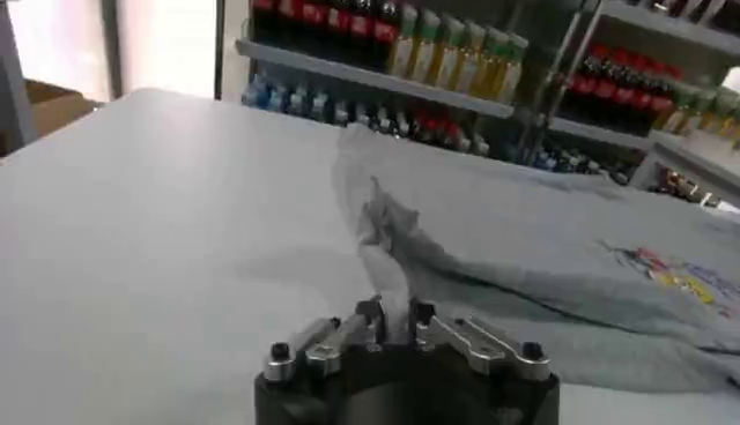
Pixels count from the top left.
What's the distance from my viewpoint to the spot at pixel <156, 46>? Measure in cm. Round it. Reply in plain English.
From the lens, the spot at pixel <156, 46> is about 166 centimetres away.

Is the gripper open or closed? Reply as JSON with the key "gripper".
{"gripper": "closed"}

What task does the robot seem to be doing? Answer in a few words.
Handling or folding a garment

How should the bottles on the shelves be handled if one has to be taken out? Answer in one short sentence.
Grip one bottle firmly around its body and lift it out slowly so its neighbours don't tip over.

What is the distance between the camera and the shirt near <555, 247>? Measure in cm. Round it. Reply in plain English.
From the viewpoint of this photo, the shirt near <555, 247> is 35 centimetres away.

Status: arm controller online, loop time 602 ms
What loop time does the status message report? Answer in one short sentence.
The reported loop time is 602 ms.

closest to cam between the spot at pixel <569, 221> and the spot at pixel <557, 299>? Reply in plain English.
Of the two, the spot at pixel <569, 221> and the spot at pixel <557, 299>, the one nearest the camera is the spot at pixel <557, 299>.

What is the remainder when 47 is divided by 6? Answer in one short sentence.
The remainder is 5.

